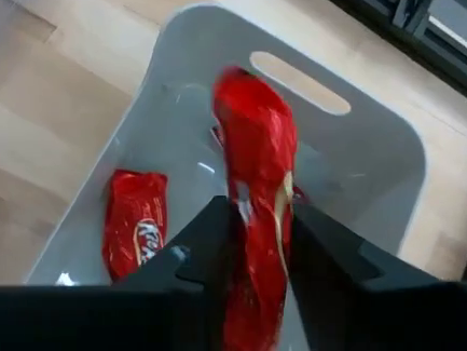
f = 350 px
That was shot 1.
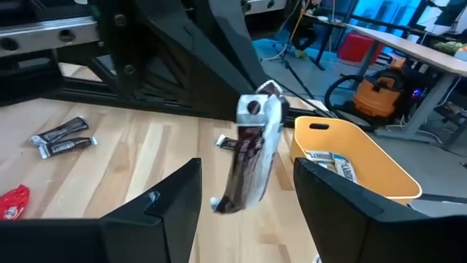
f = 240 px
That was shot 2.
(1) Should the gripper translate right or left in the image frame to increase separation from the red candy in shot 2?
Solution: right
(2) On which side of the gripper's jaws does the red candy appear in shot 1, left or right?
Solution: left
